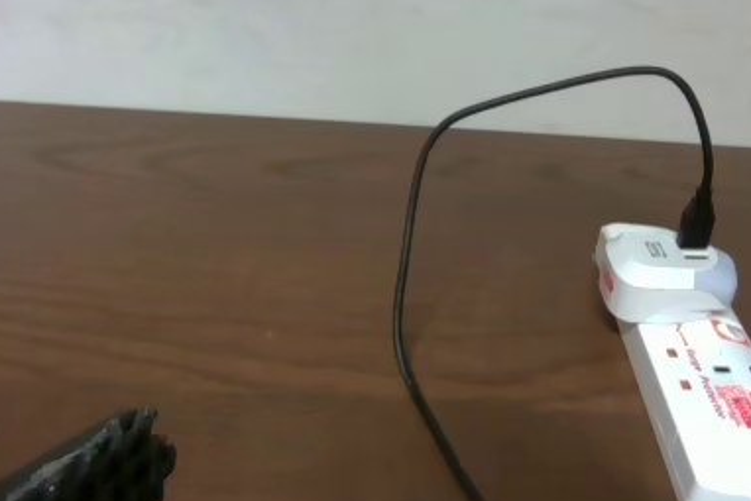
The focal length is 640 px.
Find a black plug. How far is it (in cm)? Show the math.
Position in the image: (698, 213)
Edge pixels: (691, 248), (704, 187)
Size in pixels = √((704 − 691)² + (248 − 187)²) = 62 px
True size ≈ 3.4 cm
Distance from the camera = focal length × true size ÷ size in pixels = 640 × 3.4 ÷ 62 = 35.1 cm
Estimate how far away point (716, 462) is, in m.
0.265
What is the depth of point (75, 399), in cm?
30.5
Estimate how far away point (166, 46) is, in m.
0.572
